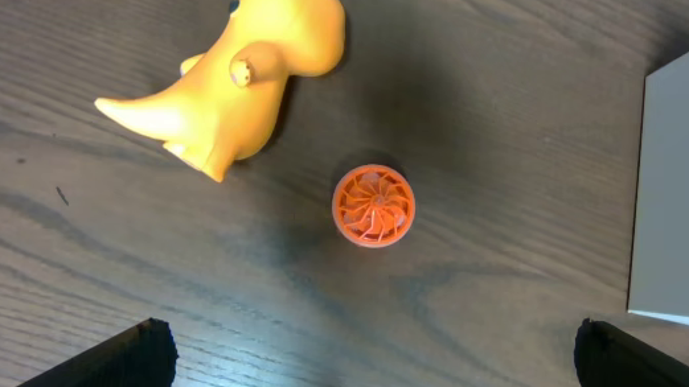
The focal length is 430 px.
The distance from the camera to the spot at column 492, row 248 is 11.4 in.
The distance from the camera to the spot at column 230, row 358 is 10.4 in.
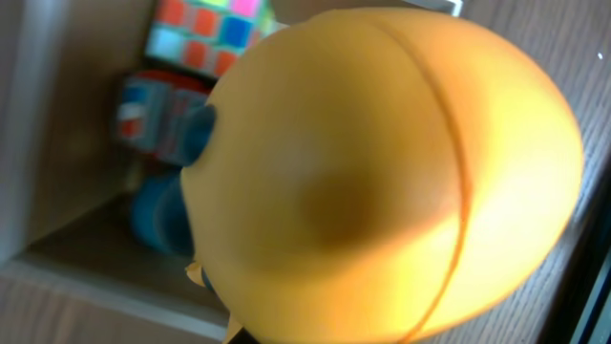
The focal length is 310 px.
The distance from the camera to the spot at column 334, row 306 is 2.4 in.
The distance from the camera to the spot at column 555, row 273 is 9.7 in.
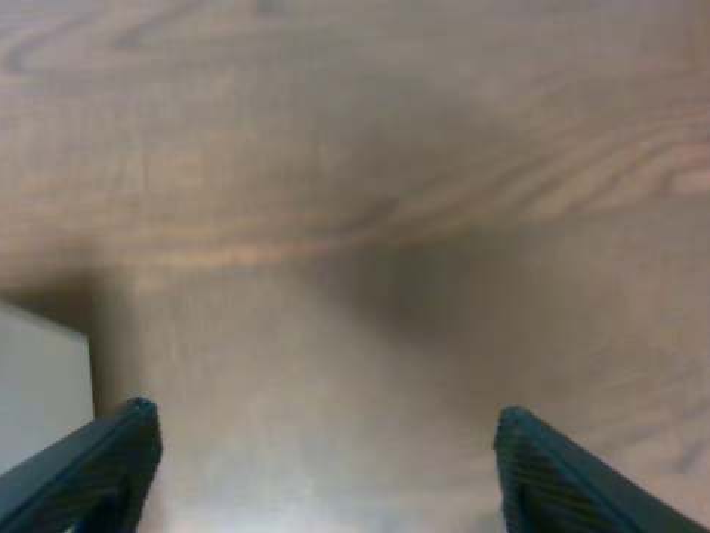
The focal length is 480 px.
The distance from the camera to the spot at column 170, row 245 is 13.9 in.
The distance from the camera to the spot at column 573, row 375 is 12.6 in.
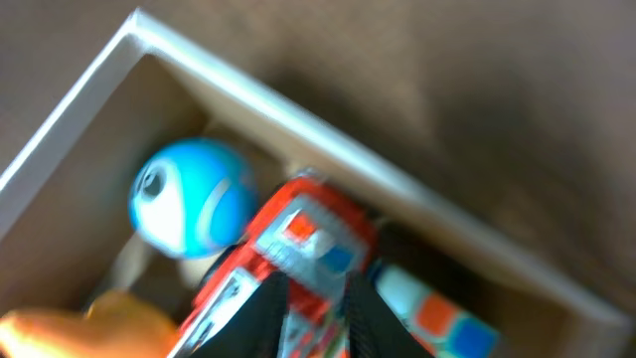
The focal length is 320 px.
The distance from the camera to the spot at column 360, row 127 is 8.2 in.
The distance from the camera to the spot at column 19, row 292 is 4.9 in.
